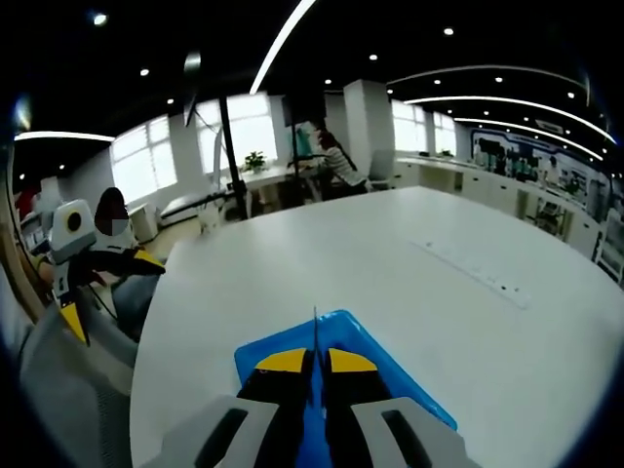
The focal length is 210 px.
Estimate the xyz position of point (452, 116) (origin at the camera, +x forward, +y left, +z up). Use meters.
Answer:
(4.448, -4.478, 4.330)

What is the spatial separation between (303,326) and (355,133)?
413.4 centimetres

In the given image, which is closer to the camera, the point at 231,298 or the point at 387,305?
the point at 387,305

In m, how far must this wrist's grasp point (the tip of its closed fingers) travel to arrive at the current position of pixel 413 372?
0.132

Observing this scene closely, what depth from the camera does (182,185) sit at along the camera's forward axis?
133.61 inches

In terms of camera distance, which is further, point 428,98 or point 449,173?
point 428,98

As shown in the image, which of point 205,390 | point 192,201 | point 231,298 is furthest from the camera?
point 192,201

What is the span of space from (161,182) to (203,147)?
1126mm

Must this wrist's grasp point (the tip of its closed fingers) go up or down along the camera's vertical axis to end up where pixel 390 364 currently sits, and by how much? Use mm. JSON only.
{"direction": "down", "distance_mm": 31}

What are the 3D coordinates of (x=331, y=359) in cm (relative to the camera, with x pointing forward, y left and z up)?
(8.7, -0.8, -5.2)

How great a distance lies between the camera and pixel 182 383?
17.1 centimetres

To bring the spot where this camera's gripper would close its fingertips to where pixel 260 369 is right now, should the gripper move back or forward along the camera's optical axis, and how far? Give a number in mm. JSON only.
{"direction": "back", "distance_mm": 51}

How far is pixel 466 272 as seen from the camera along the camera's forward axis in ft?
1.002

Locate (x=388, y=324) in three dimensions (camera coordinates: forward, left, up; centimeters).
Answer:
(24.2, -9.6, -9.6)

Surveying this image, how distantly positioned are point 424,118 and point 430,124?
0.300 meters

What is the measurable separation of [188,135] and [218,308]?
14.176 feet

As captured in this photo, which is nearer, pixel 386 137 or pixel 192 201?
pixel 192 201

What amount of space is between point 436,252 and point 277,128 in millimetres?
4320

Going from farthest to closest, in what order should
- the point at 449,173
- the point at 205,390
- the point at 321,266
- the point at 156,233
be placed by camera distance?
1. the point at 156,233
2. the point at 449,173
3. the point at 321,266
4. the point at 205,390

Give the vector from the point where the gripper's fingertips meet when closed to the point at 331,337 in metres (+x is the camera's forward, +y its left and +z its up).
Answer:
(0.083, -0.014, -0.033)

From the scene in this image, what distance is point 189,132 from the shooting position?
302.2 cm

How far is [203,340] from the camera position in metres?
0.236

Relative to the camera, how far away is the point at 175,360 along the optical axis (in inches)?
7.89

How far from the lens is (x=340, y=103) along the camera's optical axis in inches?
149.20

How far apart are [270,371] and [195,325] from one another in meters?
0.259

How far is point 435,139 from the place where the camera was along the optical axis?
15.710 feet

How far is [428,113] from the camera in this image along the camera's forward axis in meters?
4.378
